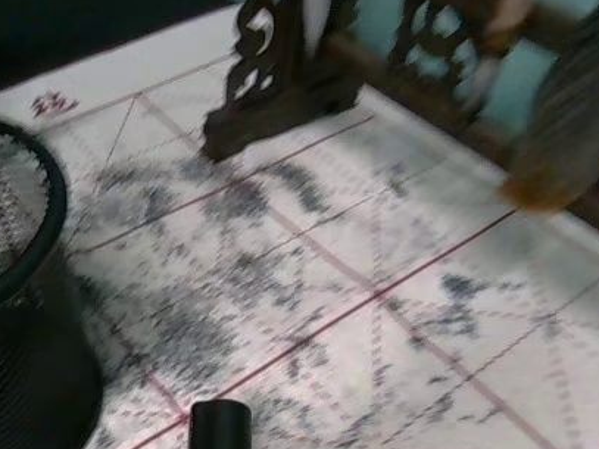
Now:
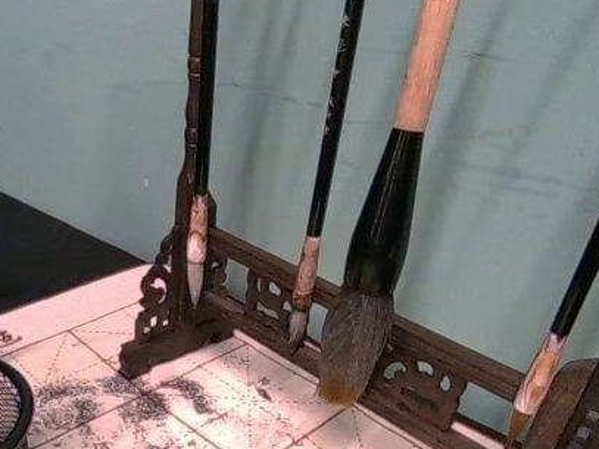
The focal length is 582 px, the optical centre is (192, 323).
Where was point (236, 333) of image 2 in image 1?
[363, 100]
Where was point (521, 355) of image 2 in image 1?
out of view
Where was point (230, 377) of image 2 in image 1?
[350, 163]
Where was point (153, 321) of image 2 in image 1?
[251, 79]
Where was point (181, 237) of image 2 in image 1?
out of view
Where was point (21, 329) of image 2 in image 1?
[78, 90]
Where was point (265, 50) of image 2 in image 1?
out of view
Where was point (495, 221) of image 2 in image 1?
out of view
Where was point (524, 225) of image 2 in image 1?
out of view
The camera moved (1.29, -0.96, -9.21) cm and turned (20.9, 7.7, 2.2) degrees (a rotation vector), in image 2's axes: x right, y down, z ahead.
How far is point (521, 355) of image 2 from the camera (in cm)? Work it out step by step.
Match in image 1: out of view, so can't triangulate
Depth by eye ≈ 37.2 cm
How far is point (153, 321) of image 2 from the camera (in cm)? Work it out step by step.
Match in image 1: (251, 79)
Lens distortion: small
Corrected for the turn = (251, 79) rotated by (-20.9, -7.7, -2.2) degrees = (165, 304)
Parallax in y = 304 - 321 = -17 px
Pixels from centre = 304 - 323 = -19 px
Depth = (focal length * move down - pixels from centre * move ahead) / parallax = (582 * (-0.96) - (-19) * (-9.21)) / (-17) = (-558.72 - 174.99) / (-17) = -733.71 / (-17) = 43.2 cm
